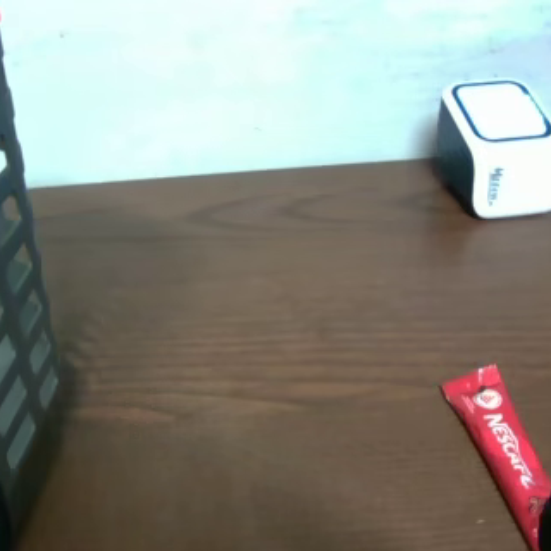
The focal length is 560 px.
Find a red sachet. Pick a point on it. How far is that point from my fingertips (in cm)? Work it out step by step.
Where the fingertips would meet: pixel (264, 508), depth ≈ 9.5 cm
Red sachet: pixel (476, 395), depth ≈ 31.3 cm
Forward = object depth - fingertip depth = 31.3 - 9.5 = 21.8 cm
Right of the fingertips ≈ 11.6 cm
Down from the fingertips ≈ 1.4 cm
Straight-line distance = sqrt(forward^2 + right^2 + down^2) = sqrt(21.8^2 + 11.6^2 + 1.4^2) = 24.7 cm
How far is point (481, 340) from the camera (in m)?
0.369
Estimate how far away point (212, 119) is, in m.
0.563
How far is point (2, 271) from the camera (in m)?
0.223
